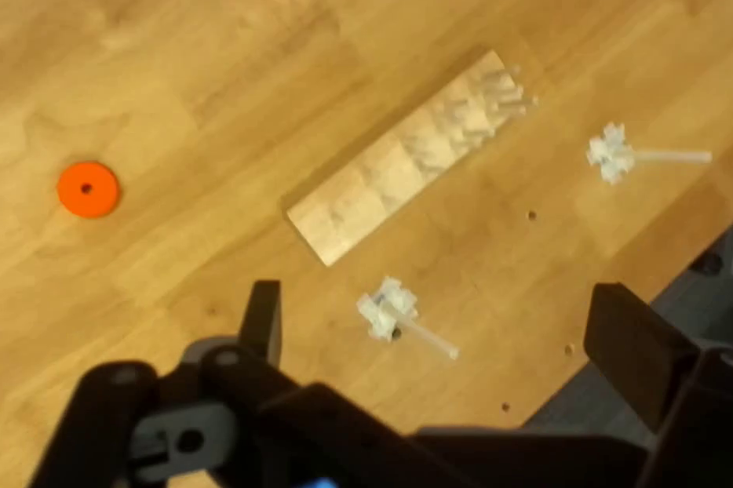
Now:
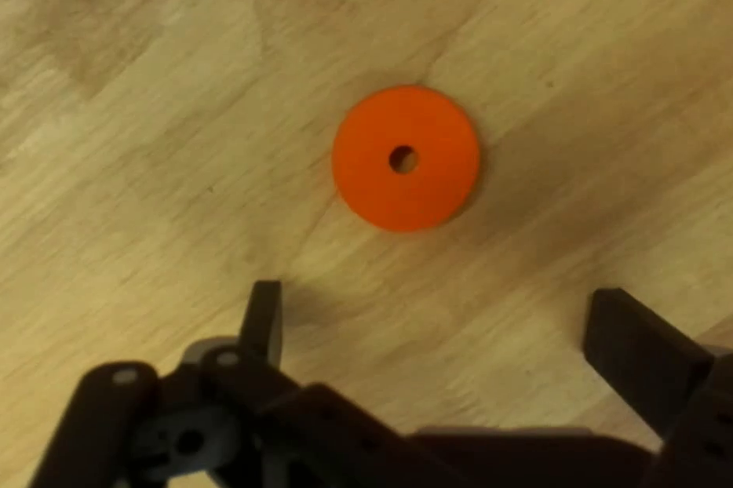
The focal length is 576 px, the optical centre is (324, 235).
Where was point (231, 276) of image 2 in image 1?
[10, 237]
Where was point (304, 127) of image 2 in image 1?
[45, 175]
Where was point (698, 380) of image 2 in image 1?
on the gripper
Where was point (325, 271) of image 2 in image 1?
[55, 235]
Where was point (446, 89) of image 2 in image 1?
[106, 162]
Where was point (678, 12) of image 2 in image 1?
[191, 140]
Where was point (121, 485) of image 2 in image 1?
on the gripper
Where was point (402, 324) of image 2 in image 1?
[91, 257]
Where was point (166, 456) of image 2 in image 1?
on the gripper
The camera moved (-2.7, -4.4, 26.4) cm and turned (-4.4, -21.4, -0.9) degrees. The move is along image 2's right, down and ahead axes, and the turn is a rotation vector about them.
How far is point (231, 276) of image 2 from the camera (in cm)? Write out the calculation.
Same point in image 1: (10, 237)
Lens distortion: small
Corrected for the turn = (10, 237) rotated by (4.4, 21.4, 0.9) degrees = (251, 192)
Shift in y = 192 - 276 = -84 px
Pixels from centre = 192 - 235 = -43 px
Depth = (focal length * move down - pixels from centre * move ahead) / shift = (576 * (-4.4) - (-43) * 26.4) / (-84) = (-2534.4 - (-1135.2)) / (-84) = -1399.2 / (-84) = 16.7 cm
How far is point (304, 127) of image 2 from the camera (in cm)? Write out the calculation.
Same point in image 1: (45, 175)
Lens distortion: small
Corrected for the turn = (45, 175) rotated by (4.4, 21.4, 0.9) degrees = (279, 135)
Shift in x = 279 - 304 = -25 px
Pixels from centre = 279 - 324 = -45 px
Depth = (focal length * move right - pixels from centre * move ahead) / shift = (576 * (-2.7) - (-45) * 26.4) / (-25) = (-1555.2 - (-1188)) / (-25) = -367.2 / (-25) = 14.7 cm
